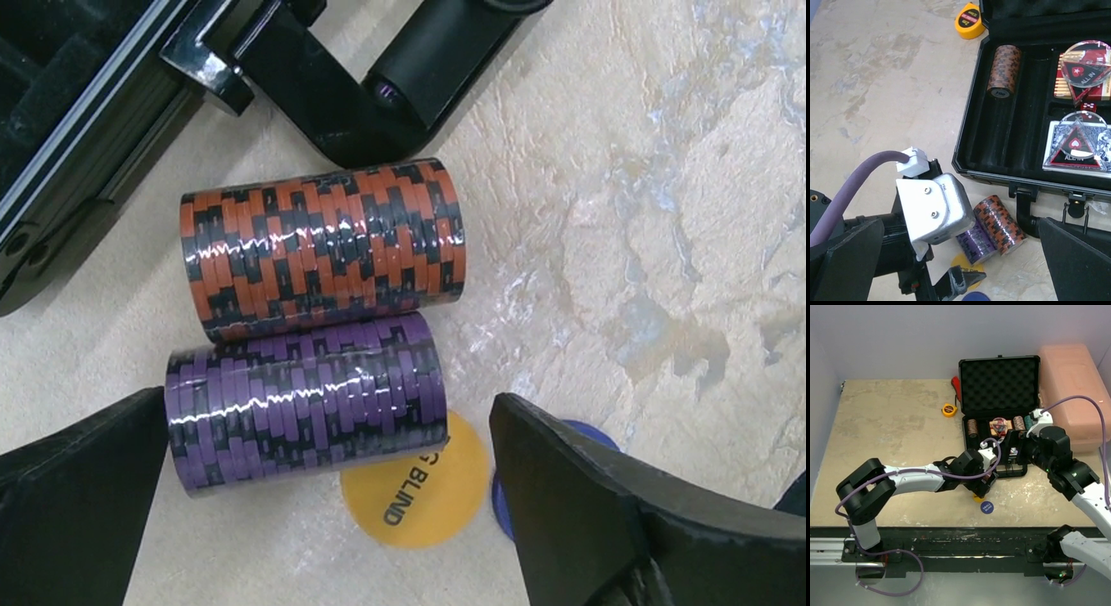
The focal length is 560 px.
Identify whether the case handle seen at x=409, y=77 is left or right of the gripper in the image.
right

what's the forward distance to the case handle seen at x=409, y=77 from the fingertips along the gripper's axis
A rough figure will do.
about 6 cm

